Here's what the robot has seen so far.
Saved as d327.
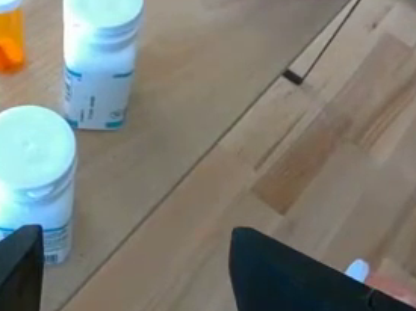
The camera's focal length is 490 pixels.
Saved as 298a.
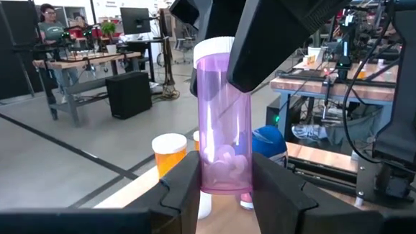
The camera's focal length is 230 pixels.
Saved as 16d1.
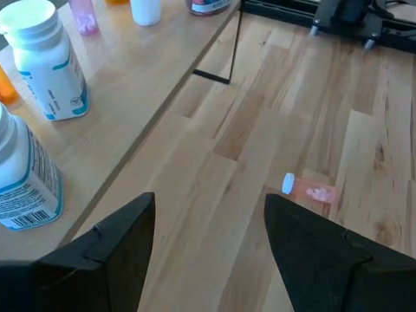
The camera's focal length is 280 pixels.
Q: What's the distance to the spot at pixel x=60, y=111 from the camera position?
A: It's roughly 22.3 centimetres from the lens.
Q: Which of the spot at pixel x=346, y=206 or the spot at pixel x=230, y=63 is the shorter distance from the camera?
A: Pretty sure it's the spot at pixel x=346, y=206.
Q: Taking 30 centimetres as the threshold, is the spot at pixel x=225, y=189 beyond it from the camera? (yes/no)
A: Yes.
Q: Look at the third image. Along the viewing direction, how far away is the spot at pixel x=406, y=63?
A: About 54.6 centimetres from the camera.
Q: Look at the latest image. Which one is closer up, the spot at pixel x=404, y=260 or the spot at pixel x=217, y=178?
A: That would be the spot at pixel x=404, y=260.
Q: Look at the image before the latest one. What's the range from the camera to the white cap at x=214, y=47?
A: Its depth is about 10.1 centimetres.
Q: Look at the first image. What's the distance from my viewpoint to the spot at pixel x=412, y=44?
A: The depth is 62.7 centimetres.
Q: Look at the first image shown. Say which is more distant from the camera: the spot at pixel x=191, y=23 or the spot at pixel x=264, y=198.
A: The spot at pixel x=264, y=198, it's more distant.
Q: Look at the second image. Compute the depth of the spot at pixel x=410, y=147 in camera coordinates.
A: 41.7 centimetres from the camera.
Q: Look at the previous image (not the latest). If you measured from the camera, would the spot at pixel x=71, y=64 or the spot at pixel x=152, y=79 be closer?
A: It looks like the spot at pixel x=71, y=64 is nearer.
